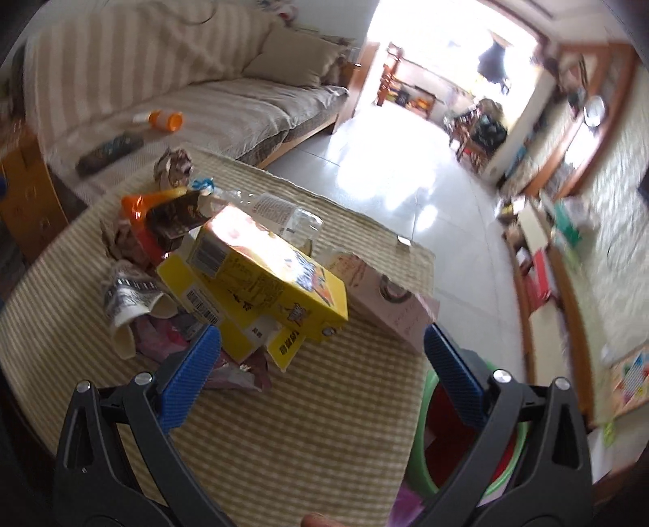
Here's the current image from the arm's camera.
### Tell me how far into the scene the yellow box near [276, 280] sits, measured from the camera.
6.8 inches

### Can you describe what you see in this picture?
Your gripper is over a round table with a checked cloth and a pile of empty boxes, crumpled wrappers and plastic packaging, with a striped sofa and a bright tiled hallway behind it.

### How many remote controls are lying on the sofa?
There is one remote control on the sofa.

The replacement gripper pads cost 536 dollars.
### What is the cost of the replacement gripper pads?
536 dollars

### Tell me the depth offset from pixel [501, 380] to pixel [355, 94].
70.5 inches

### How far back is pixel [384, 113] relative to pixel [480, 391], as seen by the camera?
109.2 inches

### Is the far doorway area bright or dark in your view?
Bright

